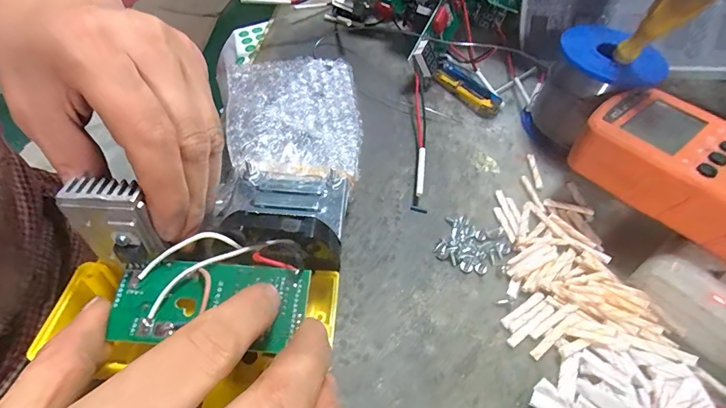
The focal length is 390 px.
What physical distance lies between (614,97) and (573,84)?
0.101ft

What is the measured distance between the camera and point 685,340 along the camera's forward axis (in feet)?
0.657

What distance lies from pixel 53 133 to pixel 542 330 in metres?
0.240

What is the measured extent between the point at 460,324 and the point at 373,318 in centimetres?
4.5

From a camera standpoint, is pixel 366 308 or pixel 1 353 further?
pixel 1 353

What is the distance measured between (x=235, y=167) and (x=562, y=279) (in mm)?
188

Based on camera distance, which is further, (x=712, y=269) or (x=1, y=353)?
(x=1, y=353)

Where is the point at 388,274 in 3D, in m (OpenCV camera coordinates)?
(0.014, 0.038, 0.210)

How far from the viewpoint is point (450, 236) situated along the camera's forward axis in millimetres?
228

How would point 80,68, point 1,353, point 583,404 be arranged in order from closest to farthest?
1. point 80,68
2. point 583,404
3. point 1,353

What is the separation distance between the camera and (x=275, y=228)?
16.6 centimetres

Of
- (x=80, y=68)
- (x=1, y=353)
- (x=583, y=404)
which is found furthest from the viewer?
(x=1, y=353)

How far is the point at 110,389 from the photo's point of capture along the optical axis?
0.311 ft

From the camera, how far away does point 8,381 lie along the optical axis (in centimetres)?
23.5

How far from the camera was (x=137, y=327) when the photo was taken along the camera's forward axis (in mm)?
150

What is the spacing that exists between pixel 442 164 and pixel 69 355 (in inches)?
8.65

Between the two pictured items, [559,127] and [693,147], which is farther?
[559,127]

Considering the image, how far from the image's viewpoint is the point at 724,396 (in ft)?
0.605

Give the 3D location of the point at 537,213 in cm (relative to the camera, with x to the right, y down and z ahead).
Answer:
(10.9, 0.6, 24.6)

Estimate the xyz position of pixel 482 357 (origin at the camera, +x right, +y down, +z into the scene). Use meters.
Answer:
(0.058, 0.075, 0.189)

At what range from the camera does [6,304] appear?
0.713 feet

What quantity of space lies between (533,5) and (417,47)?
0.108 m

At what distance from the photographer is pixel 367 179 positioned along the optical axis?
9.88 inches
